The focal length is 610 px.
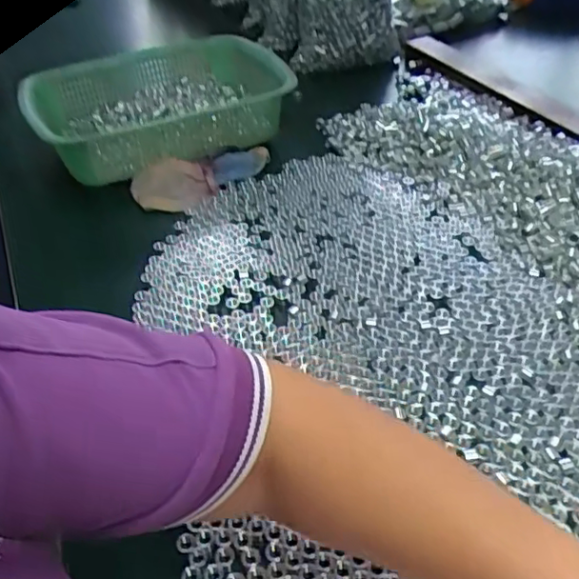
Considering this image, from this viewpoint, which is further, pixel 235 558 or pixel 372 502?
pixel 235 558

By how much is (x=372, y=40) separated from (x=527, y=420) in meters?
0.705

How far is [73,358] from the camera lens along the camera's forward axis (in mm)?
241

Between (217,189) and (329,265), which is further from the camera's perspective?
(217,189)

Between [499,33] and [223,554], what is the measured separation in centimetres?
95.6

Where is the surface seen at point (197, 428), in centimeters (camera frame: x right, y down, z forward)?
(-4.0, 6.0, 26.5)

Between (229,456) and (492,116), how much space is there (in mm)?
656

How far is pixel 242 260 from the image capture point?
0.593m

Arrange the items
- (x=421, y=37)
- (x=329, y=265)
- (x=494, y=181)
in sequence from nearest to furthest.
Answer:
1. (x=329, y=265)
2. (x=494, y=181)
3. (x=421, y=37)

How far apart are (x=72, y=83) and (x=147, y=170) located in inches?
8.04

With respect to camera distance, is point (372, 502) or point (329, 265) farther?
point (329, 265)

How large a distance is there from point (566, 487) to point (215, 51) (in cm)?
71.2

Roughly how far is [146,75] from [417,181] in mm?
365

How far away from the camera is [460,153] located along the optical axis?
0.680m

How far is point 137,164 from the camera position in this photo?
0.666m

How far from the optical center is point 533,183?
614 mm

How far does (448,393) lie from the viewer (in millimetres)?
457

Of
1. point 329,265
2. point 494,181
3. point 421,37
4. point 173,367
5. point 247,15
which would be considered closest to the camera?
point 173,367

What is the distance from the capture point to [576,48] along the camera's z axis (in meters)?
1.025

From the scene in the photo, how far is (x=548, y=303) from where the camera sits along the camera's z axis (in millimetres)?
524

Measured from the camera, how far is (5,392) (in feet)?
0.726

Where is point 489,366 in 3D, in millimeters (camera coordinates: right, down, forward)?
(155, 60, 474)

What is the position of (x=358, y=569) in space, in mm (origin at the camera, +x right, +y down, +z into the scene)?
(41, 167, 362)
